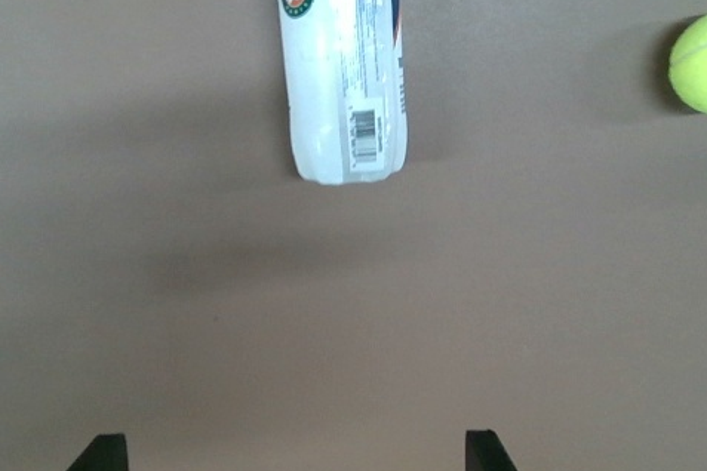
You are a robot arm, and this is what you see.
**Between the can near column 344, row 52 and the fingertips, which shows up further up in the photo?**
The can near column 344, row 52.

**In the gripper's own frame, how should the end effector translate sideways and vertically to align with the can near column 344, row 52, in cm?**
1.8 cm right / 14.3 cm up.

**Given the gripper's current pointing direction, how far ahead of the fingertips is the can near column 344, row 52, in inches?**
About 7.3 in.

